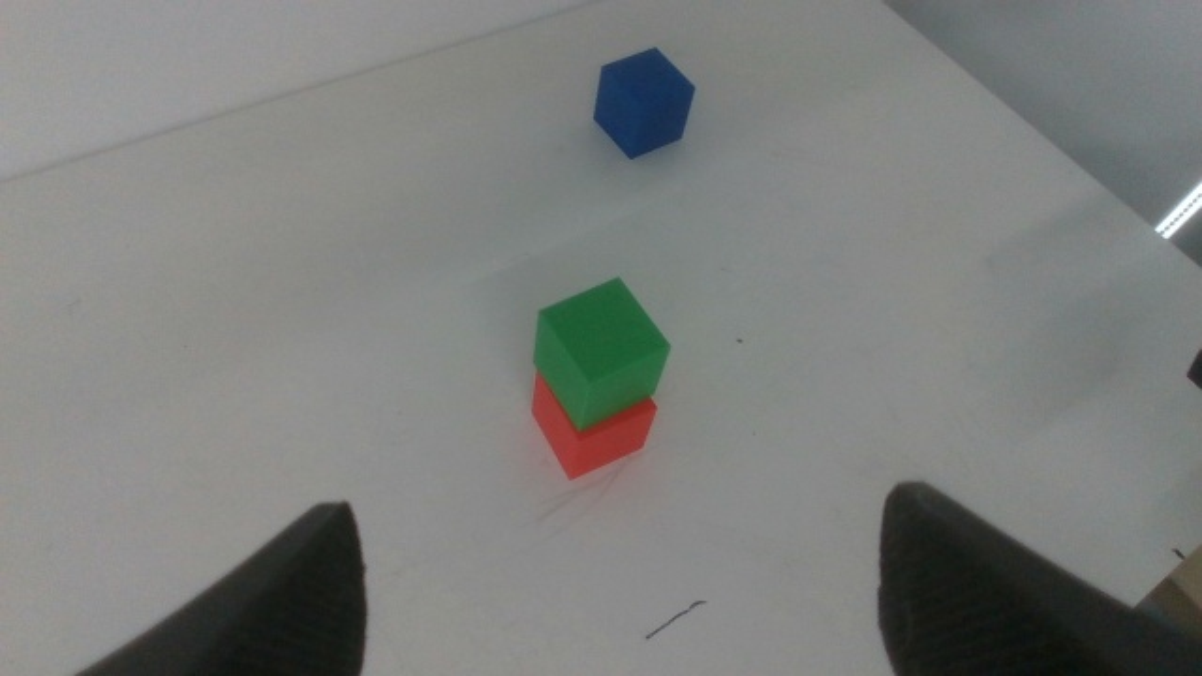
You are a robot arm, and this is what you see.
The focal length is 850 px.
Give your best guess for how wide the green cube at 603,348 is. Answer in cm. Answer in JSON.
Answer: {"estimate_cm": 6.7}
